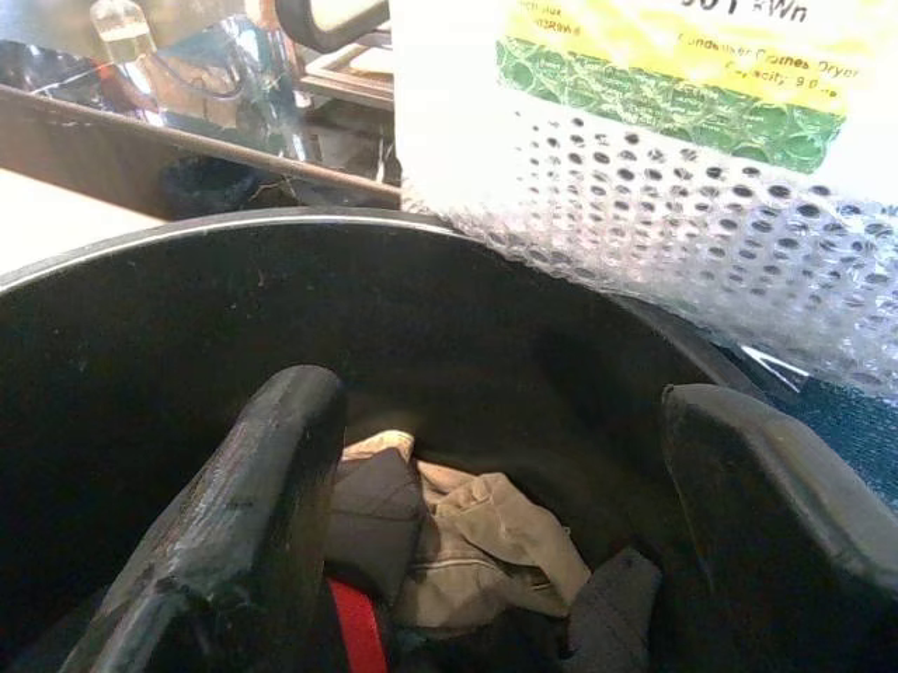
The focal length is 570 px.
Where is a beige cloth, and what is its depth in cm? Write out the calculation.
Location: (497, 553)
Edges: (486, 623), (509, 480)
Size in the image = sqrt((509 - 486)^2 + (623 - 480)^2) = 145 px
True size: about 6.4 cm
Distance = focal length * true size / size in the image = 570 * 6.4 / 145 = 25.2 cm
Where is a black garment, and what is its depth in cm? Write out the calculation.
Location: (379, 511)
Edges: (362, 590), (389, 450)
Size in the image = sqrt((389 - 362)^2 + (590 - 450)^2) = 143 px
True size: about 6.6 cm
Distance = focal length * true size / size in the image = 570 * 6.6 / 143 = 26.3 cm
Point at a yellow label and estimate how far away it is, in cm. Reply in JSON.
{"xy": [800, 52], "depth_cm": 11.7}
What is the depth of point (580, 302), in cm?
21.0
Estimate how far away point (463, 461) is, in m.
0.29
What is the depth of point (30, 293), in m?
0.19
